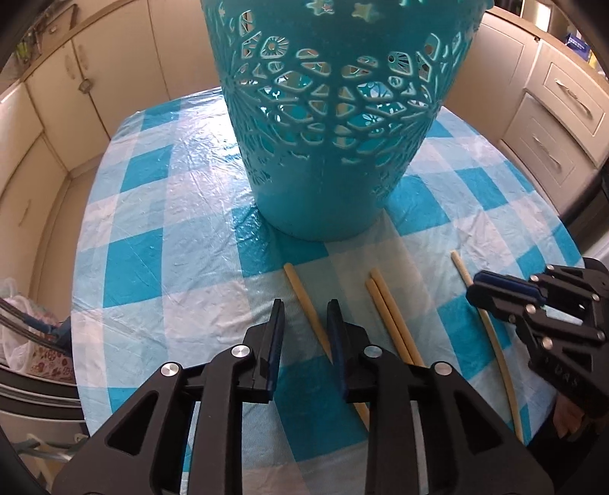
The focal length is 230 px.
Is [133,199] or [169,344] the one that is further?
[133,199]

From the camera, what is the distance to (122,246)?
0.144m

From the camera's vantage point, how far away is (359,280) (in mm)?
140

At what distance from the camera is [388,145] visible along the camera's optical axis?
0.272 feet

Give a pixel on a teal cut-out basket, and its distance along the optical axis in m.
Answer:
[323,171], 0.095 m

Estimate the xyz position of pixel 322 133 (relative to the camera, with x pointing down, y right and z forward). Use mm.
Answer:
(-41, 7, 76)

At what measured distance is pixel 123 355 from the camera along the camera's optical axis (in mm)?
105

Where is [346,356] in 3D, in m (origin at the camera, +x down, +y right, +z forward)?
(0.040, 0.016, 0.078)

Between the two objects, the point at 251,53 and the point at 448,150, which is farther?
the point at 448,150

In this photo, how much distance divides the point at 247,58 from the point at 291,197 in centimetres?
7.3

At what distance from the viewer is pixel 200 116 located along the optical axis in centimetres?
23.0

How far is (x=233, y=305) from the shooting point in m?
0.129

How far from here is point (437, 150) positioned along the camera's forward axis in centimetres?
21.6

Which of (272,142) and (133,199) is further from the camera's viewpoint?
(133,199)

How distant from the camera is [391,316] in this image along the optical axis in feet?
0.417

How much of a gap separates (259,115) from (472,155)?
275 mm

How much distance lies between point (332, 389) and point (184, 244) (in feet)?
0.430

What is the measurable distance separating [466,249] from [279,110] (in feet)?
0.548
